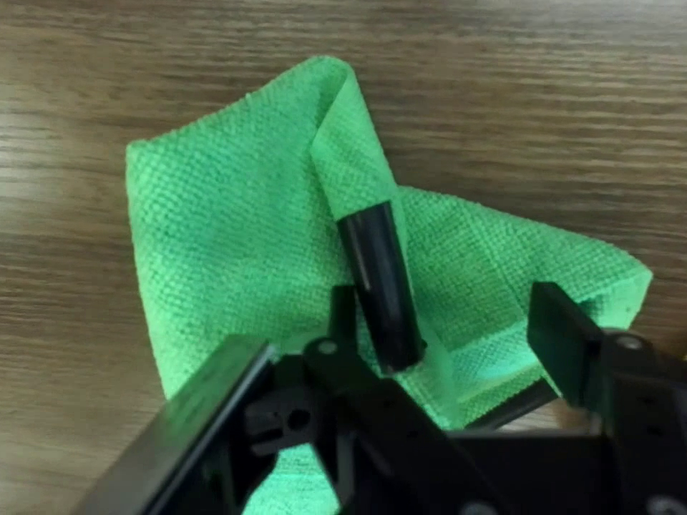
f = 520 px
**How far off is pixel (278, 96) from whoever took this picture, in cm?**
Approximately 15.0 centimetres.

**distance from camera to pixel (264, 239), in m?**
0.156 metres from the camera.

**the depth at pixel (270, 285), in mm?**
The camera is 159 millimetres from pixel (270, 285).

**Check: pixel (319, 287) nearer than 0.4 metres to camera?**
yes

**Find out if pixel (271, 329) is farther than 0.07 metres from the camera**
yes

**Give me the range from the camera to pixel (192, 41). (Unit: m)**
0.171 metres or so.

